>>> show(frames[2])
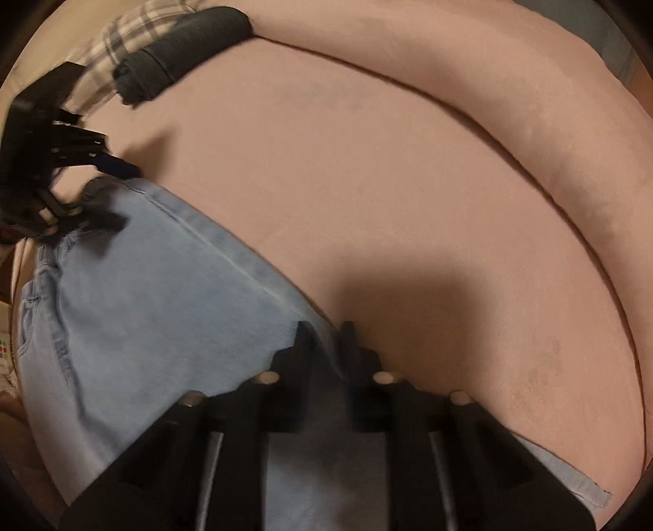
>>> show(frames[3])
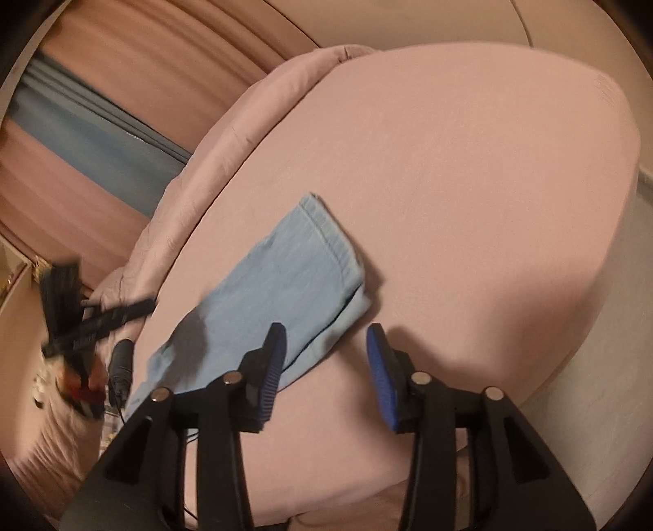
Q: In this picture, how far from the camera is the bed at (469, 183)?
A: roughly 16.7 centimetres
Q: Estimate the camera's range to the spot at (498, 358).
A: roughly 11.0 centimetres
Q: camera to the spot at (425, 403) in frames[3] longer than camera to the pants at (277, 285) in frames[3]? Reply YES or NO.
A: NO
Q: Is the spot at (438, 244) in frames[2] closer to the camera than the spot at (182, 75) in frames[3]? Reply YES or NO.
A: YES
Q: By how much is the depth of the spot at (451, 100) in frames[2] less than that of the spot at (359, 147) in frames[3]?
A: 13.4 centimetres
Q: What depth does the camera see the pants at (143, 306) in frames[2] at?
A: roughly 12.4 centimetres
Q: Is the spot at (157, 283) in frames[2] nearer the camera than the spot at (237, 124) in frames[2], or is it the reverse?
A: the spot at (157, 283) in frames[2]
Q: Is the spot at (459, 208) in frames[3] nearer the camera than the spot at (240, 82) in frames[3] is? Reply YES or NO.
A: YES
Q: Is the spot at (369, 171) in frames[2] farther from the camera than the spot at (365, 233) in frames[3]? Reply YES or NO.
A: NO
